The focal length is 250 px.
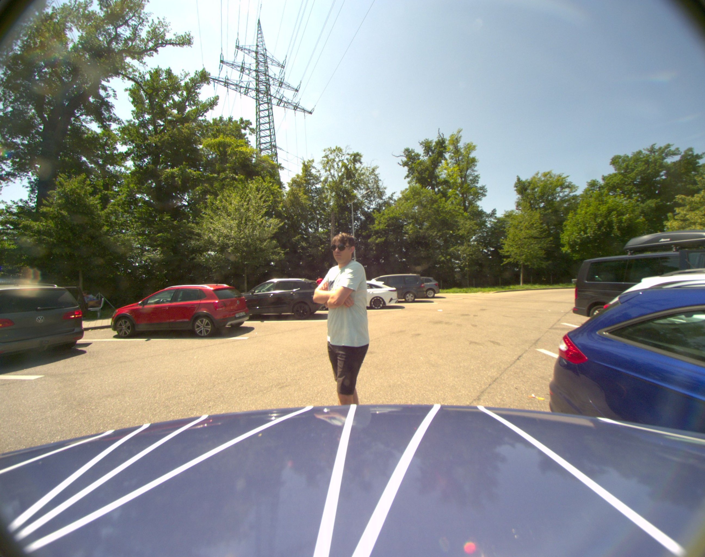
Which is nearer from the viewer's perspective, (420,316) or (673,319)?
(673,319)

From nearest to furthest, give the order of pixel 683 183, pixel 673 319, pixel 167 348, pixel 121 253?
1. pixel 673 319
2. pixel 167 348
3. pixel 121 253
4. pixel 683 183

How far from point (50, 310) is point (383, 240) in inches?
894

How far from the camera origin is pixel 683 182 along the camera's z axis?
43.5 metres

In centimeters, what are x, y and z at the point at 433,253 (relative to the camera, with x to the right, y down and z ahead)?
(856, -294, 2661)

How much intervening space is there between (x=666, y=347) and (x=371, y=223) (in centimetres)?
2939

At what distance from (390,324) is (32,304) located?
9.14 meters

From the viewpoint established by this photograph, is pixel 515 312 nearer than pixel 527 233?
Yes

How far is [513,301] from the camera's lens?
14847mm

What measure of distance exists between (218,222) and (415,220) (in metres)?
22.1

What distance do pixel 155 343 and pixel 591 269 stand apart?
481 inches

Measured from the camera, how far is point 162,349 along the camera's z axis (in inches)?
251

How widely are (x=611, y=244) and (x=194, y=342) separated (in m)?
34.1

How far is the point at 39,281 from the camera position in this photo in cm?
1544

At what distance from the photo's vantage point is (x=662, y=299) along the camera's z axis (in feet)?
10.7

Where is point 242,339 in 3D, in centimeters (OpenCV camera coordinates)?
(-321, 168, 712)

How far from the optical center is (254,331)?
8084 millimetres

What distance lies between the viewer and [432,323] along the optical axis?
8.65 metres

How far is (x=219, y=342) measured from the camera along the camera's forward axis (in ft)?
22.8

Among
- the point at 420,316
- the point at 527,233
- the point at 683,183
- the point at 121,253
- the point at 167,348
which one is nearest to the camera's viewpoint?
the point at 167,348

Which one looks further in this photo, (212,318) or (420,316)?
(420,316)

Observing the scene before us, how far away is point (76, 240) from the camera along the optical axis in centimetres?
1191

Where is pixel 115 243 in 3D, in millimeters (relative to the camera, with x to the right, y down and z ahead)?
(-12215, -1957, 12666)
